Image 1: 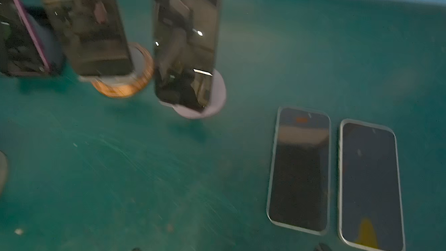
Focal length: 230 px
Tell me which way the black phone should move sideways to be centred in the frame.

Left.

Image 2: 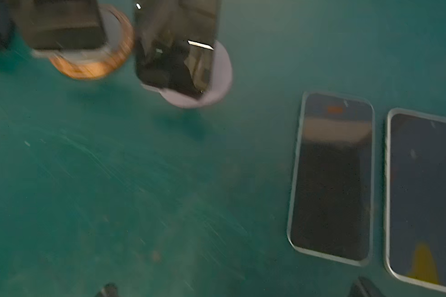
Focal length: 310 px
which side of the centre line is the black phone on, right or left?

Right.

